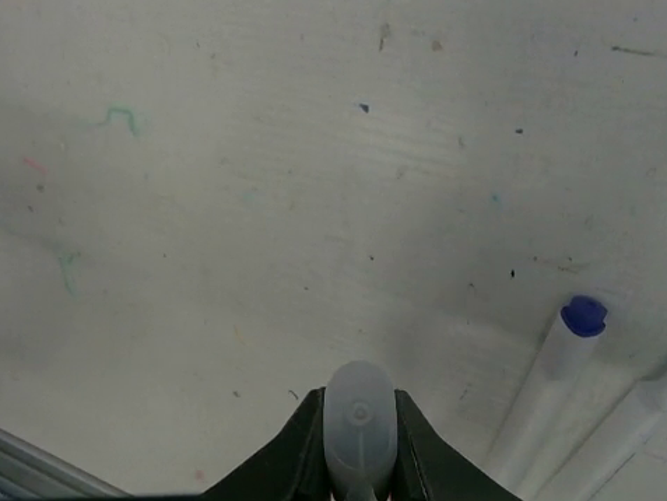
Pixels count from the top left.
Report the depth value at the point at [575, 413]. Measure in mm.

171

Say how far the point at [343, 409] is from the point at [548, 431]. Measure in mm.

102

quick q: the point at [519, 168] farther from cam than the point at [548, 431]?

nope

Checking: how far is the point at [382, 81] from my camera right now in mm?

159

